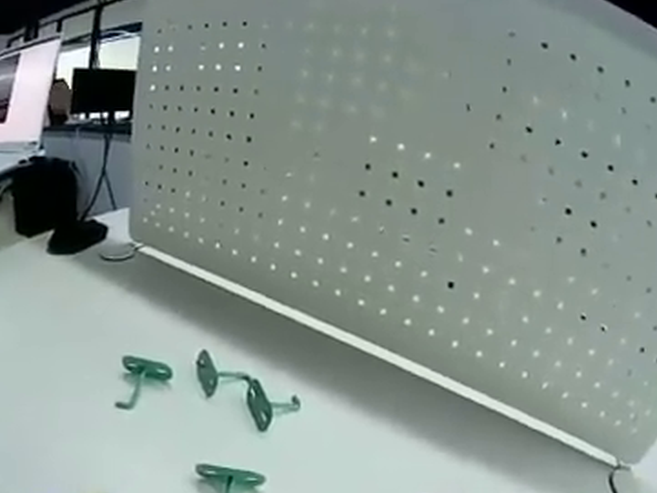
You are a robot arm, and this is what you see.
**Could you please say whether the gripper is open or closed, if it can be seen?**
The gripper isn't visible.

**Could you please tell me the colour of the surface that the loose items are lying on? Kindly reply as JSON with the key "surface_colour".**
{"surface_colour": "white"}

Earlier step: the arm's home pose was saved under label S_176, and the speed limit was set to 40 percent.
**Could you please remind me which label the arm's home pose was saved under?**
The arm's home pose was saved under label S_176.

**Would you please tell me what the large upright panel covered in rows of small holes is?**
It is a pegboard.

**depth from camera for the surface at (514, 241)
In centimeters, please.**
30

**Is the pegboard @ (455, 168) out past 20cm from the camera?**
yes

